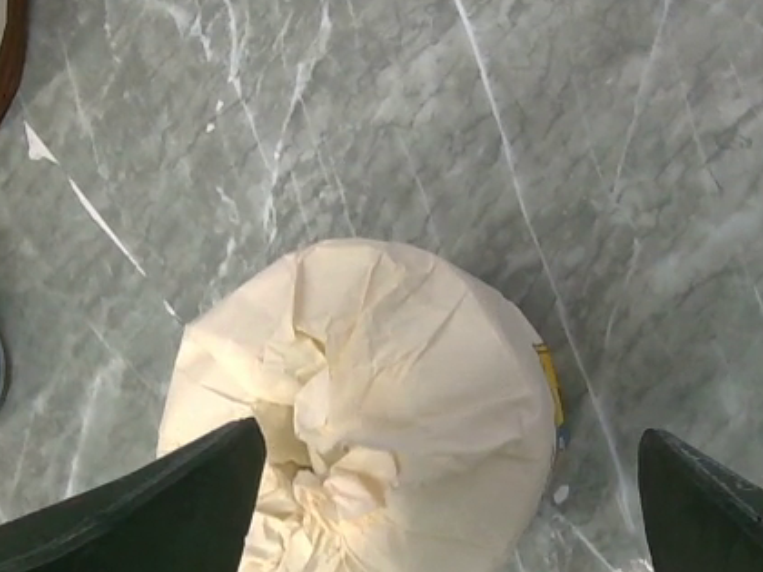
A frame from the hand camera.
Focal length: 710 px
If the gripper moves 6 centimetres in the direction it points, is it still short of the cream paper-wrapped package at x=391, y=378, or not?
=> No
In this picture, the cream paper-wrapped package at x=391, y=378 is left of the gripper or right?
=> Easy: left.
